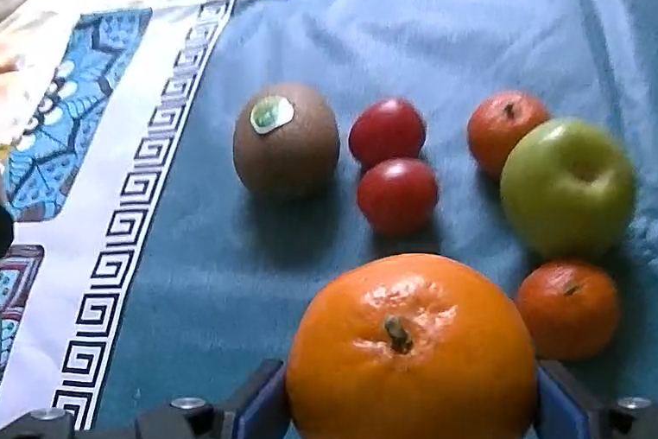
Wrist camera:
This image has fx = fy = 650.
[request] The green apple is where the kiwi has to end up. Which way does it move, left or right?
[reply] Right
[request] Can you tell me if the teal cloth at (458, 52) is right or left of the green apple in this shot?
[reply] Left
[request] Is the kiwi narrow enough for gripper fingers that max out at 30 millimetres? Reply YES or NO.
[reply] NO
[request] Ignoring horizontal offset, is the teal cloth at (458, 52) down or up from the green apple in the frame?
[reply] Up
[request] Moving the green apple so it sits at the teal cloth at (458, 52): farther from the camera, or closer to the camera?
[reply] Farther
